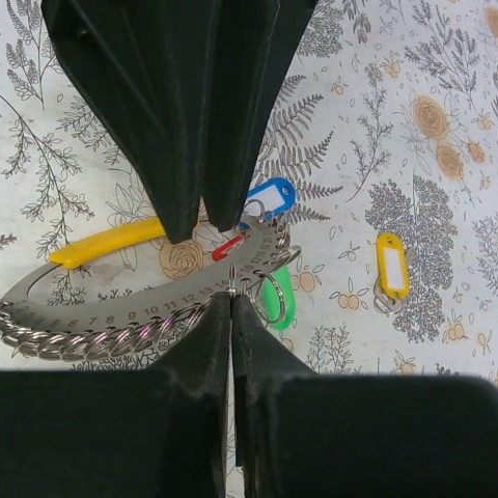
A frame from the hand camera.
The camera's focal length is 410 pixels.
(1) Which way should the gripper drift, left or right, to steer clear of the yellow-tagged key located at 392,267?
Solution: Left
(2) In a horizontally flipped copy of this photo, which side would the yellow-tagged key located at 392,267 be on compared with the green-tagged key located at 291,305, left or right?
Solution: Left
